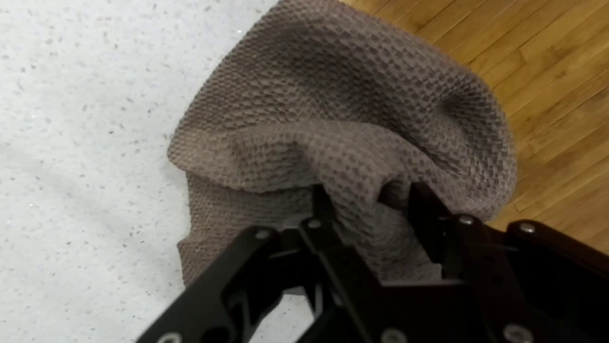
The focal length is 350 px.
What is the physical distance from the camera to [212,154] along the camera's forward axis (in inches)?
6.89

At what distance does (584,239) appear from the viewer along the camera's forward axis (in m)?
1.21

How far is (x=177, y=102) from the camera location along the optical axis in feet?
0.62

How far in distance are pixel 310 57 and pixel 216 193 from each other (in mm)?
88

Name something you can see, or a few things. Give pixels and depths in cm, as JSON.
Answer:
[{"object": "towel", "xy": [332, 85], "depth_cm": 16.3}]

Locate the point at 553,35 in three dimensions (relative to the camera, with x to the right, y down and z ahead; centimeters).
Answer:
(65.9, -36.5, 93.4)

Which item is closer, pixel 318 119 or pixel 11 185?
pixel 318 119

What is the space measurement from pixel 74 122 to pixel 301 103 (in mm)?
127

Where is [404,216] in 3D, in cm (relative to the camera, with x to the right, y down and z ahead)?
(4.5, 2.1, 16.2)

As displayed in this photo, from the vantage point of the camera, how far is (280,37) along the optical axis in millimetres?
155

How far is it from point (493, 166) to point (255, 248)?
0.12m

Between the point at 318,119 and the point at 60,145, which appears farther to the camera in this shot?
the point at 60,145

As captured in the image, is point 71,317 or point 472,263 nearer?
point 472,263

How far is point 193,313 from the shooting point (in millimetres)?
85

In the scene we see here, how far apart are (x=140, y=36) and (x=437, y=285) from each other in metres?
0.17

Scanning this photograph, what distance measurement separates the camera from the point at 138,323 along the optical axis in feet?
0.82

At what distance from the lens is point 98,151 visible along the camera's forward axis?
7.83 inches

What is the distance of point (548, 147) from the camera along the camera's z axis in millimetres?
1061
